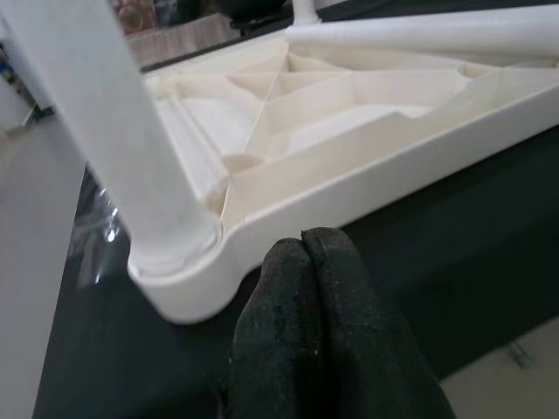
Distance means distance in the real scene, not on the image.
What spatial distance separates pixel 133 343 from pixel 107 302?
4.2 centimetres

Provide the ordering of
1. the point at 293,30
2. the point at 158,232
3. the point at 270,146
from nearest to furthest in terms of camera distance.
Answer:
the point at 158,232 → the point at 270,146 → the point at 293,30

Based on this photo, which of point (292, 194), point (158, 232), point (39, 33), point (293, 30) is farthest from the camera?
point (293, 30)

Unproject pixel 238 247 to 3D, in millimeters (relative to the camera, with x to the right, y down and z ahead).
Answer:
(-24, 21, 199)

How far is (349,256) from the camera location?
0.078 m

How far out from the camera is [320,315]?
6.5 cm

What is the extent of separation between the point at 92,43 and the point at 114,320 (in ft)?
0.482

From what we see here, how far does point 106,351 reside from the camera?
0.186 meters

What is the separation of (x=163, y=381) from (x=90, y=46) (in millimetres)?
146

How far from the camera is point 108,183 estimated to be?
0.150 meters

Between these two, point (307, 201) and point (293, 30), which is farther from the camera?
point (293, 30)

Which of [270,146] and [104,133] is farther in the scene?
[270,146]

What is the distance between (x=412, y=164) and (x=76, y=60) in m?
0.184

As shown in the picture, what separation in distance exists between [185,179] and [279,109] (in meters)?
0.198

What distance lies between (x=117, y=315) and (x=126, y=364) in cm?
3.5

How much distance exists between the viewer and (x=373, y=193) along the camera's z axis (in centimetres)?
22.1

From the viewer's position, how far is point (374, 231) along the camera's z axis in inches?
8.68

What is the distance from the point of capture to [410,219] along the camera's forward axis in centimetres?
22.2

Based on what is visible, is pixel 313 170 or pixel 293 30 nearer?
pixel 313 170

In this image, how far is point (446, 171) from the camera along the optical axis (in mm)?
239

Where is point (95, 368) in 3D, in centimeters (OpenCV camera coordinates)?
(-9.5, 8.2, 18.0)

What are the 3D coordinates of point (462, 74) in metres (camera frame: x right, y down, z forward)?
(0.153, -0.114, 0.298)

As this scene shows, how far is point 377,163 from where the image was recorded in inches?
8.21
